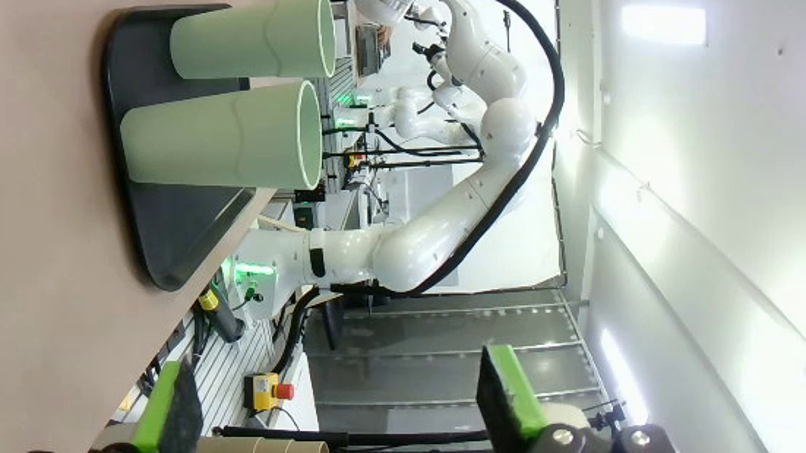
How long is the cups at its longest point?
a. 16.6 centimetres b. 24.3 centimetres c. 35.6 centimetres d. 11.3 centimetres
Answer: a. 16.6 centimetres
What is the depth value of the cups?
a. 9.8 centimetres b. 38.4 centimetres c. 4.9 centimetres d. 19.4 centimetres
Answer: b. 38.4 centimetres
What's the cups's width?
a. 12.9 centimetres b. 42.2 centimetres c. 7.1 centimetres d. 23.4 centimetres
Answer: c. 7.1 centimetres
